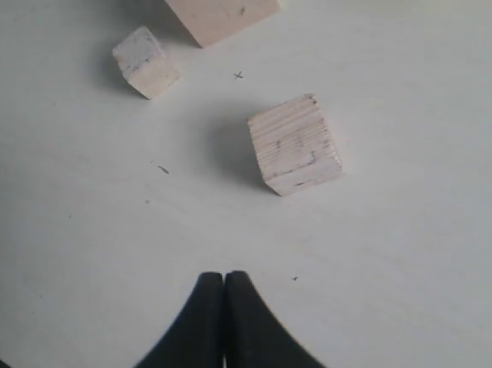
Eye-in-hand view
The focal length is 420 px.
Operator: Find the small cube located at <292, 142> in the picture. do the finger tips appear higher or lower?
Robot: Lower
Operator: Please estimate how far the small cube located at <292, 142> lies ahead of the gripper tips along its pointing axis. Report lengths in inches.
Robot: 6.9 inches
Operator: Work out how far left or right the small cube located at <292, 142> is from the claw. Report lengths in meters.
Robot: Right by 0.050 meters
